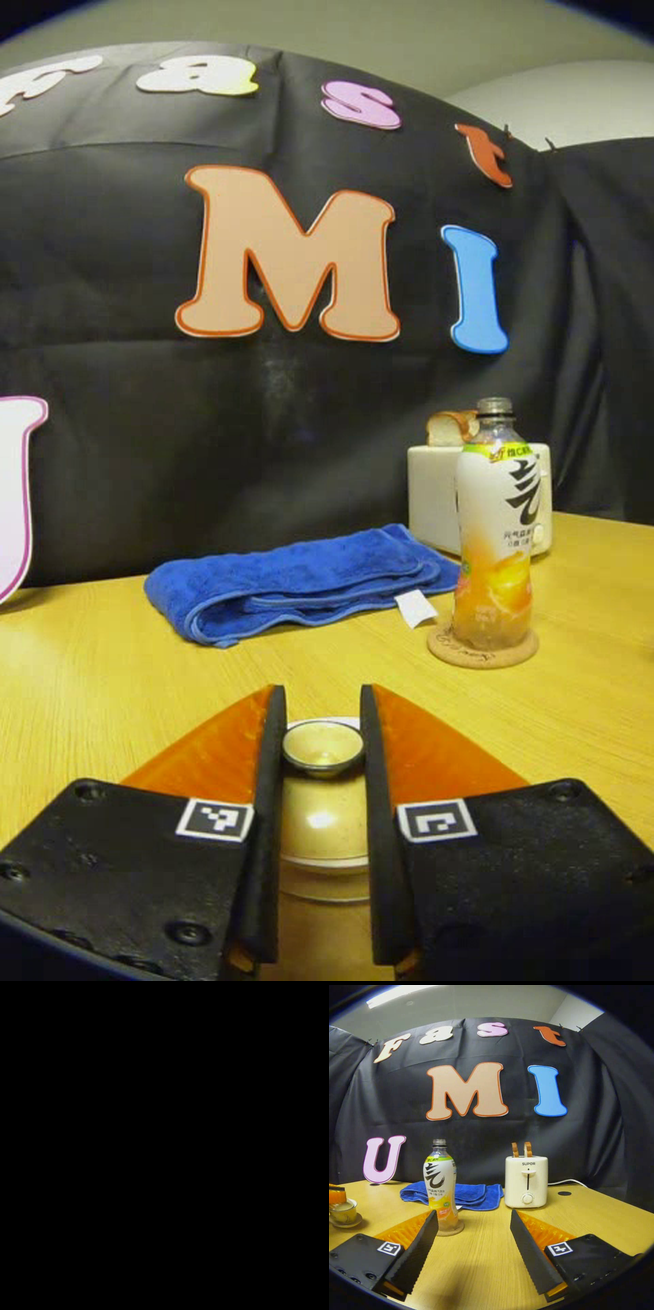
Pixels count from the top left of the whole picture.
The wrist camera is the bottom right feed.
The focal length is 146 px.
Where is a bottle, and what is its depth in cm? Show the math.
Position in the image: (439, 1183)
Endpoints: (425, 1189), (455, 1185)
Size in the image = √((455 - 425)² + (1189 - 1185)²) = 30 px
True size ≈ 5.5 cm
Distance from the camera = focal length · true size / size in the image = 146 · 5.5 / 30 = 26.8 cm
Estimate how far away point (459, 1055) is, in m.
0.63
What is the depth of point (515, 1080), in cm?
58.5
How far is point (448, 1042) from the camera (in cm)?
64.8
